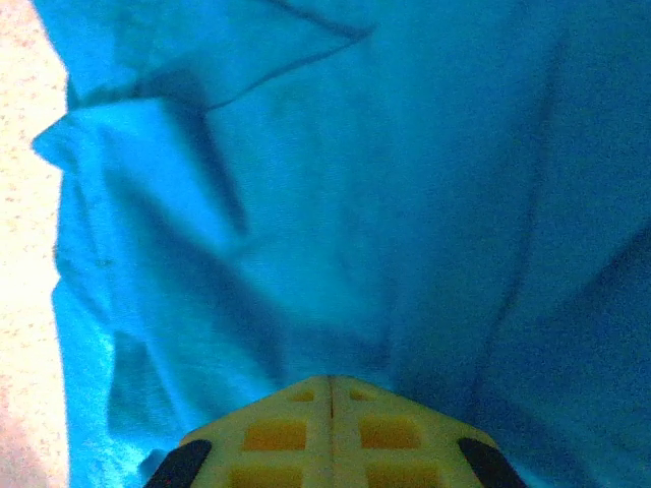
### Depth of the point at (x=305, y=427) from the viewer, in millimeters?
70

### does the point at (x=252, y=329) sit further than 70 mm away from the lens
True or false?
true

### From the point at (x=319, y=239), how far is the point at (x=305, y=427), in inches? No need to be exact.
2

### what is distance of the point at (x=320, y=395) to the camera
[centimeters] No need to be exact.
8

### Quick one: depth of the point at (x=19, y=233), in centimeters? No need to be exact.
24

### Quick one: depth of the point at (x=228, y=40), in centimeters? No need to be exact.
13

